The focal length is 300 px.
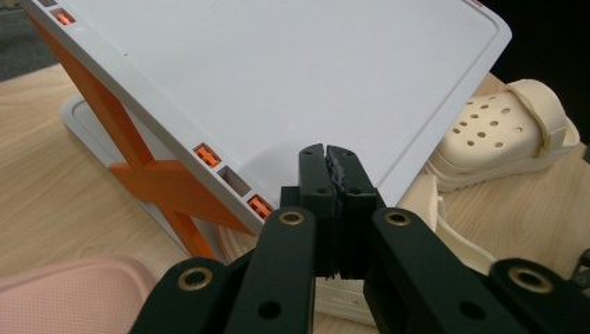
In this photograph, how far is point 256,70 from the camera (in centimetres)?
13.5

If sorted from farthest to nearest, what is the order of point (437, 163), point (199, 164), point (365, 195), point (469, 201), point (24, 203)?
point (469, 201) > point (437, 163) > point (24, 203) > point (199, 164) > point (365, 195)

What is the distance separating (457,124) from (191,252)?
0.949ft

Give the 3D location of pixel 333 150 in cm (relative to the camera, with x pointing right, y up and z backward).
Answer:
(1.2, 0.5, -9.8)

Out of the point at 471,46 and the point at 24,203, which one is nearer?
the point at 471,46

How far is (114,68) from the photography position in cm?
11.3

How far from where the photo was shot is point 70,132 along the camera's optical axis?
0.895ft

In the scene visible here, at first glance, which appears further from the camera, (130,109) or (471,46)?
(471,46)

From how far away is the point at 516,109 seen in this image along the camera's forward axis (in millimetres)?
327

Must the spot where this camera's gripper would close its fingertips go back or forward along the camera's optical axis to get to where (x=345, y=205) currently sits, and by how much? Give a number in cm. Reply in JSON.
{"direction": "back", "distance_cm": 3.2}

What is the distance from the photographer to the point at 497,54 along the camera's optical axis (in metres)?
0.19

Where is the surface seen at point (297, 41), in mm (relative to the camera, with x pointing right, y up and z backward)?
(1, 64, -152)

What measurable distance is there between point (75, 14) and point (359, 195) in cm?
13.2

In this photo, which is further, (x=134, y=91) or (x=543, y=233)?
(x=543, y=233)

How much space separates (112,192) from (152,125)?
18.2 cm

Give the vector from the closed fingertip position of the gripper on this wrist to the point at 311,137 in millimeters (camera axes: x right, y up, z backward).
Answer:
(-3, 14, -14)

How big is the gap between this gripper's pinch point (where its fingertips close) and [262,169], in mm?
22

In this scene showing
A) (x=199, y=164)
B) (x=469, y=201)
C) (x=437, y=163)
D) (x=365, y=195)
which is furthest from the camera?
(x=469, y=201)

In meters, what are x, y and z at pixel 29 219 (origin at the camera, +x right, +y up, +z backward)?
(-0.205, -0.040, -0.231)

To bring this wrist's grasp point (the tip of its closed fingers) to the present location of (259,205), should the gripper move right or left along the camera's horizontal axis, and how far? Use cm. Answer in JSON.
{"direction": "left", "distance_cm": 2.2}

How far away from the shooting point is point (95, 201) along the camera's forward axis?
0.821 ft

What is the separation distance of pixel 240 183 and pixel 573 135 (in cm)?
48.0

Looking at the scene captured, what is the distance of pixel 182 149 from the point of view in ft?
0.35

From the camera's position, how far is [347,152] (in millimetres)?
98

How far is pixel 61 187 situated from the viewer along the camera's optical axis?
0.25 meters

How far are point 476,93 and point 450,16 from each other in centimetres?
32.3

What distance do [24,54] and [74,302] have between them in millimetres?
1247
